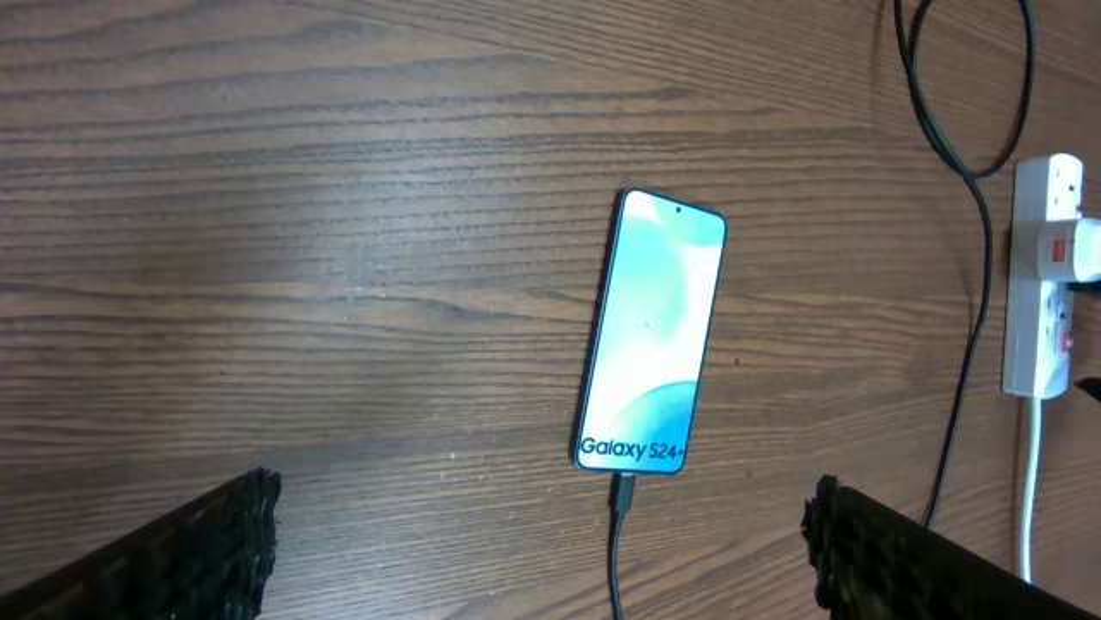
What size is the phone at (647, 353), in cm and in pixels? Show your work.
Real span ≈ 15.6 cm
Endpoints: (625, 471), (676, 200)
Span in the image = sqrt((676 - 625)^2 + (471 - 200)^2) = 276 px
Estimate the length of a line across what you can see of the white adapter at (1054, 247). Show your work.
Real span ≈ 20.6 cm
Endpoints: (1045, 398), (1060, 154)
Span in the image = sqrt((1060 - 1045)^2 + (398 - 154)^2) = 244 px
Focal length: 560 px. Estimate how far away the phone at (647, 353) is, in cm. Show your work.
Depth = focal length * real span / span in the image = 560 * 15.6 / 276 = 31.7 cm
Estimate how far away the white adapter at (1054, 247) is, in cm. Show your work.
Depth = focal length * real span / span in the image = 560 * 20.6 / 244 = 47.3 cm
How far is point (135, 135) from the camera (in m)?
0.217
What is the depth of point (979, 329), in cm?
46.5
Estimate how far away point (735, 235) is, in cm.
35.0
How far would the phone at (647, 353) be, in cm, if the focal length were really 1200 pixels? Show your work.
Depth = focal length * real span / span in the image = 1200 * 15.6 / 276 = 67.8 cm
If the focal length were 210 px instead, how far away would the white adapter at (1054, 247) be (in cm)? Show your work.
Depth = focal length * real span / span in the image = 210 * 20.6 / 244 = 17.7 cm
